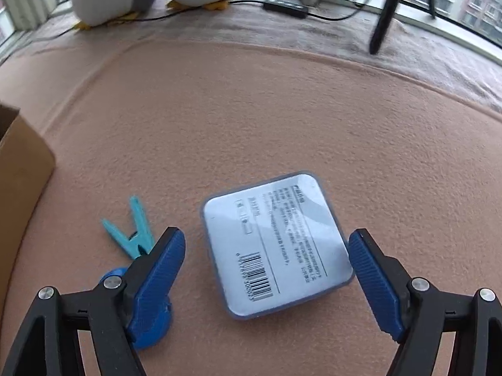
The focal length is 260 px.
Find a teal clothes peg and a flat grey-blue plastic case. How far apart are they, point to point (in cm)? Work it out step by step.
Teal clothes peg: at (141, 241), depth ≈ 13.3 cm
Flat grey-blue plastic case: at (276, 244), depth ≈ 11.9 cm
Difference across the image ≈ 7.9 cm
Depth difference = 13.3 - 11.9 = 1.4 cm
Total distance = √(difference across the image² + depth difference²) = √(7.9² + 1.4²) = 8.0 cm
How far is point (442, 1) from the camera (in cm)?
29.7
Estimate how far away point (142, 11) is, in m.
0.332
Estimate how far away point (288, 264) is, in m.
0.114
